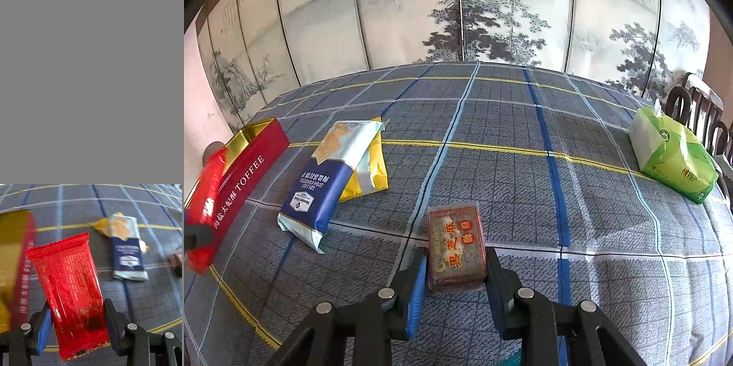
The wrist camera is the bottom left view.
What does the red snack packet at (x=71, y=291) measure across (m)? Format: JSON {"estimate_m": 0.044}
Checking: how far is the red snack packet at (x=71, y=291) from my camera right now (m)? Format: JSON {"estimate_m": 0.104}
